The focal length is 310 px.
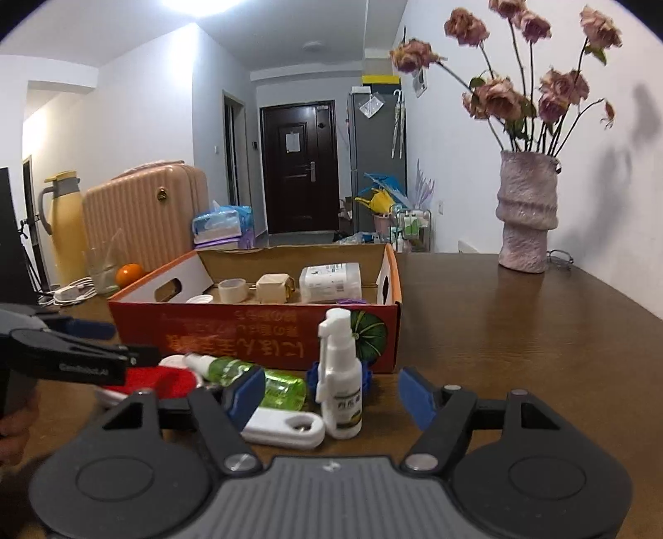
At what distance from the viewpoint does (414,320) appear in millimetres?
375

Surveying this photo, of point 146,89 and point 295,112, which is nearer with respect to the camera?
point 146,89

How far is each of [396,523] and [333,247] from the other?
0.441 metres

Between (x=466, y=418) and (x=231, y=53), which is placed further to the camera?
(x=231, y=53)

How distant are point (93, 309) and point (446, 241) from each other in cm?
175.4

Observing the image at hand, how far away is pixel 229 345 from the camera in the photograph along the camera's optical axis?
28.9cm

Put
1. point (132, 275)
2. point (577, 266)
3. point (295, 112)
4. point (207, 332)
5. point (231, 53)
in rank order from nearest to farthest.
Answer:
1. point (207, 332)
2. point (132, 275)
3. point (577, 266)
4. point (231, 53)
5. point (295, 112)

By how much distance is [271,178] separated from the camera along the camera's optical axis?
4.473 m

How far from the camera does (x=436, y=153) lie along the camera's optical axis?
175.3 centimetres

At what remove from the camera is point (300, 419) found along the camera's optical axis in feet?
0.683

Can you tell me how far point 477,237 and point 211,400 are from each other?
54.70 inches

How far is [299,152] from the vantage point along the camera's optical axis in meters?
4.307

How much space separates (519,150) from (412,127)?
2265 millimetres

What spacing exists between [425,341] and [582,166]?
62.5cm

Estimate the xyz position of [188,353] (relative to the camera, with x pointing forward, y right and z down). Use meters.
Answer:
(0.303, -0.156, 0.058)

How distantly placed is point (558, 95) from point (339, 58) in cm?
433.1

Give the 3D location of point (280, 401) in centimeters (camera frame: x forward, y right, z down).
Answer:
(22.0, -4.0, 7.6)

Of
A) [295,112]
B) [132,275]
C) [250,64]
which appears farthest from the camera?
[295,112]

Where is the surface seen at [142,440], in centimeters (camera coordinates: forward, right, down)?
(5.6, -4.4, 3.2)

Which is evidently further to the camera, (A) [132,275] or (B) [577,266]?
(B) [577,266]

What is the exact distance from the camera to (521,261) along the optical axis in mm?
526

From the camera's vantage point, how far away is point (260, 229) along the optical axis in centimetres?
456.4

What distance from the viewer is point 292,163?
437.4cm
